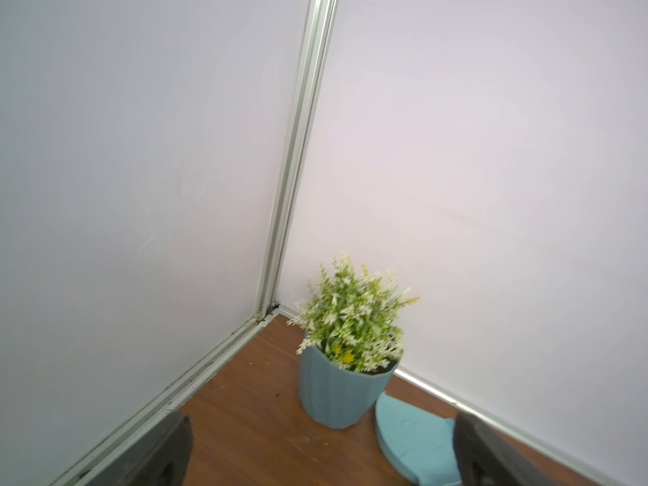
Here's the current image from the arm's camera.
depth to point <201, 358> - 43.0 centimeters
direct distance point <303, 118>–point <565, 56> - 34.8 centimeters
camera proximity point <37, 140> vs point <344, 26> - point <37, 140>
